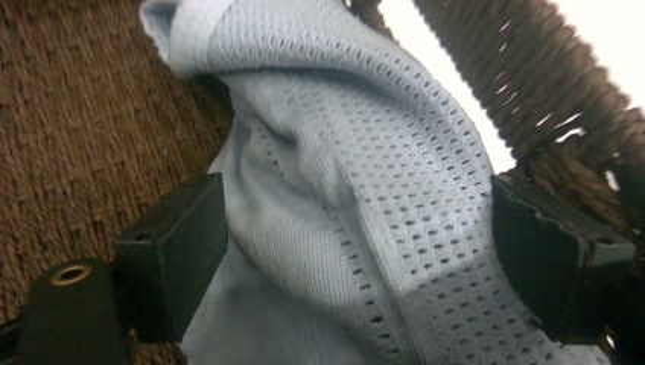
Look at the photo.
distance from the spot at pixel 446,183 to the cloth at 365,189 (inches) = 0.8
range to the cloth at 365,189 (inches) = 3.2
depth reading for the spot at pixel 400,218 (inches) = 3.1
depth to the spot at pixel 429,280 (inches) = 3.0
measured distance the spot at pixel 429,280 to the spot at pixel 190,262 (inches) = 2.2
